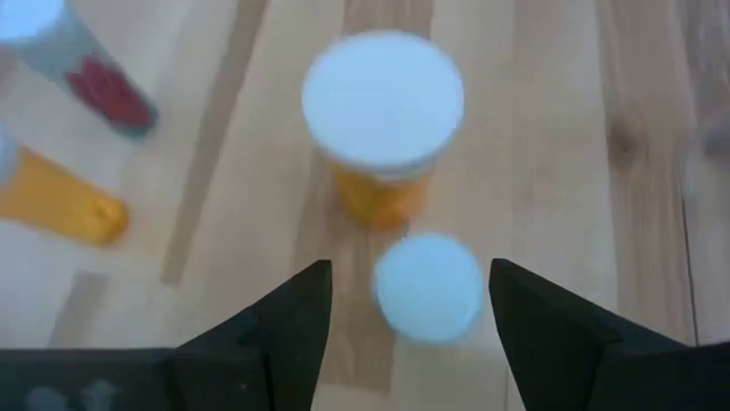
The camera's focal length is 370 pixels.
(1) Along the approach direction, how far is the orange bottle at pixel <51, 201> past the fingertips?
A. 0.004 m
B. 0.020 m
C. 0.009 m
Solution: B
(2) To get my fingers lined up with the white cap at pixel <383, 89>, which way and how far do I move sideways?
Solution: Left: 0.006 m.
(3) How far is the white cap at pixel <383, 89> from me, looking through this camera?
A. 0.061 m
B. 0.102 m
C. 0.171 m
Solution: B
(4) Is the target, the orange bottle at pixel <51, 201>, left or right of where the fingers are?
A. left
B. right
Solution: A
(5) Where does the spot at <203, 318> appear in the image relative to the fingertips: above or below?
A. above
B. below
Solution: B
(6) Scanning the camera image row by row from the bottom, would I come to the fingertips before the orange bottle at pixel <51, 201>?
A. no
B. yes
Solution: B
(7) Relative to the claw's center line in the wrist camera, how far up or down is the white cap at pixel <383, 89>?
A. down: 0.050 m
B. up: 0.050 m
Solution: B
